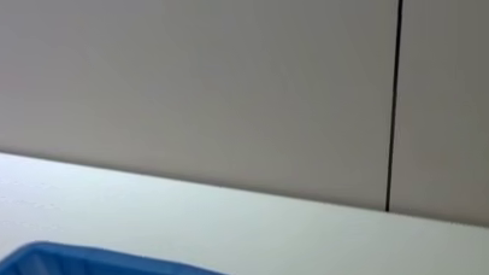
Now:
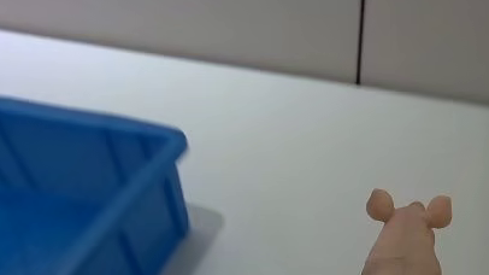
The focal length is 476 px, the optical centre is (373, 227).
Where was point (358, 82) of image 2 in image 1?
[387, 209]
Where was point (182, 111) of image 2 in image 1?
[232, 240]
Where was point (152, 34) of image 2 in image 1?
[208, 168]
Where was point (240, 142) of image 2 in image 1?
[282, 271]
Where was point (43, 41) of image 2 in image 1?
[117, 175]
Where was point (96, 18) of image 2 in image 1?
[163, 156]
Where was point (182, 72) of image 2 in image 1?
[232, 202]
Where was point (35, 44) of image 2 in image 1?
[110, 178]
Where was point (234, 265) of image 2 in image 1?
out of view
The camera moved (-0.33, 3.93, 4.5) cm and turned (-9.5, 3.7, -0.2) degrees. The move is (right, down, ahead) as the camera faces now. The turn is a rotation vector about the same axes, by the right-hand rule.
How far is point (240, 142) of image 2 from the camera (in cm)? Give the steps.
Same point in image 1: (282, 271)
Lens distortion: small
Without the rotation = (282, 271) rotated by (9.5, -3.7, 0.2) degrees = (250, 192)
Shift in y = 192 - 142 = 50 px
Pixels from centre = 192 - 227 = -35 px
Depth = (focal length * move down - pixels from centre * move ahead) / shift = (476 * 3.93 - (-35) * 4.5) / 50 = (1870.68 - (-157.5)) / 50 = 2028.18 / 50 = 40.6 cm
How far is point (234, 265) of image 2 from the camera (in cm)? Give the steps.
Same point in image 1: out of view, so can't triangulate
Estimated depth ≈ 30.5 cm
